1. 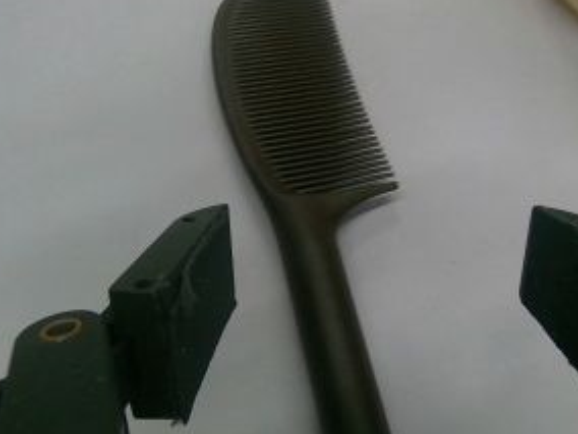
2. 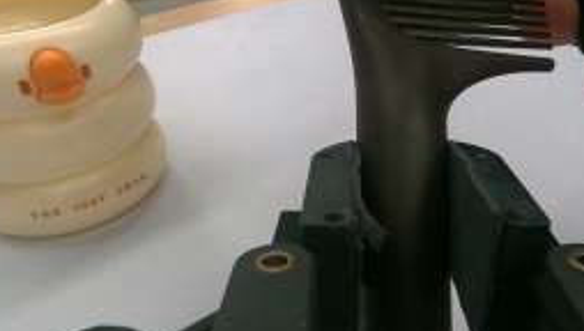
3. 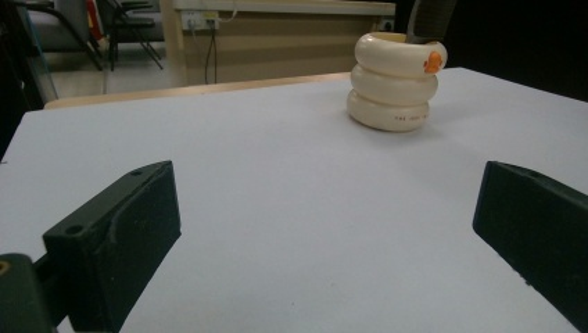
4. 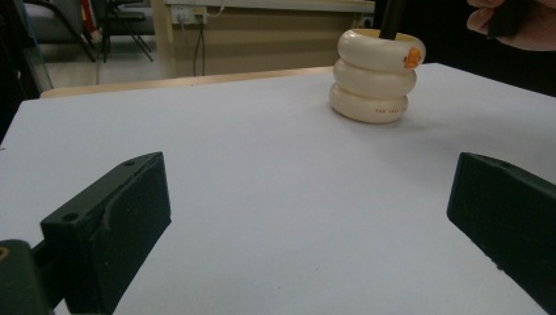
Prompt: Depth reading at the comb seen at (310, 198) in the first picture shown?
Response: 0.147 m

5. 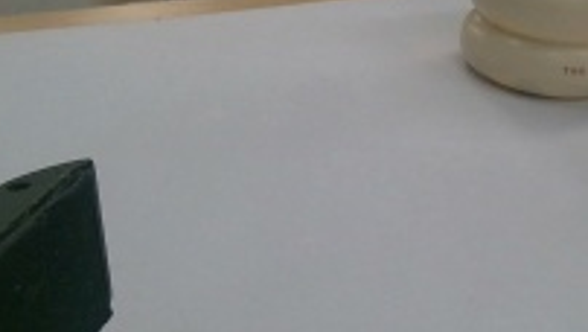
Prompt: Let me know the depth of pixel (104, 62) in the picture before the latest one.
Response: 2.801 m

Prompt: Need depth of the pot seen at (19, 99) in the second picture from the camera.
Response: 0.208 m

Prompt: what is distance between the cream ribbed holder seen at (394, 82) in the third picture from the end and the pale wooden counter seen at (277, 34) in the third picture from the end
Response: 1.423 m

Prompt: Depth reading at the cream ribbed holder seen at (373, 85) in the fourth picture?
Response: 0.328 m

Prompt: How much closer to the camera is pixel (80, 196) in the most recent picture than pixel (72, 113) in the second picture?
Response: 0.135 m

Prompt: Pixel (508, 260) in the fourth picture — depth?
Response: 0.073 m

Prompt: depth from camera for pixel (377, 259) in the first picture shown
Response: 0.150 m

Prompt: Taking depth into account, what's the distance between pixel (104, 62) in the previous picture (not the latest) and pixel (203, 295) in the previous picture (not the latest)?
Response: 3.298 m

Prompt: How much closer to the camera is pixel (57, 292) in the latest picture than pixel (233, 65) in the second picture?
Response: 0.330 m

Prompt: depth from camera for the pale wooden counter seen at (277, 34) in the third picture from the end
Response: 1.596 m

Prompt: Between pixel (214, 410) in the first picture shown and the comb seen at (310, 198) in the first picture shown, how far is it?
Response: 0.073 m

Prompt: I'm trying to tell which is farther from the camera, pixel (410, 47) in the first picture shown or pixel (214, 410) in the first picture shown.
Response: Pixel (410, 47) in the first picture shown

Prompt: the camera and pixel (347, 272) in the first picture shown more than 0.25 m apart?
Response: No

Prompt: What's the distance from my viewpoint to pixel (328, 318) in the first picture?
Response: 0.134 m

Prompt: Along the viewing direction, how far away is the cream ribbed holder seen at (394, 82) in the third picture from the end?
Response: 0.327 m

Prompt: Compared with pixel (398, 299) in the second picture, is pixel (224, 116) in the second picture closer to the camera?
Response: No

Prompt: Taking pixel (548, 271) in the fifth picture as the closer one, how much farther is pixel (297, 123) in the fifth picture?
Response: 0.095 m

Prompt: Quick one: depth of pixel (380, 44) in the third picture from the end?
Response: 0.321 m

